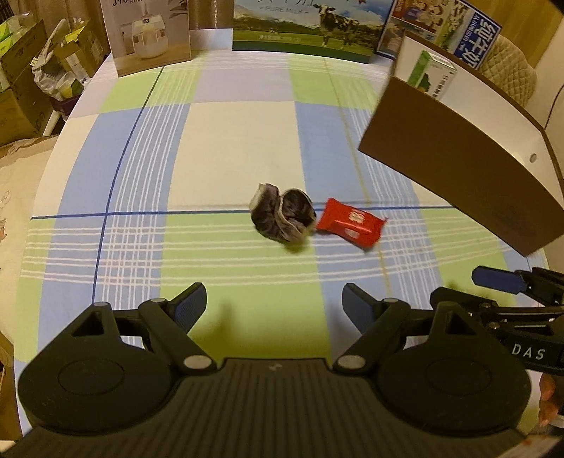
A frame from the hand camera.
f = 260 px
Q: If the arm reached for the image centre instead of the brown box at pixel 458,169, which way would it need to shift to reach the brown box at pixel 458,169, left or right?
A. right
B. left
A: A
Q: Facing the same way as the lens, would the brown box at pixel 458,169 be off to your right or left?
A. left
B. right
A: B
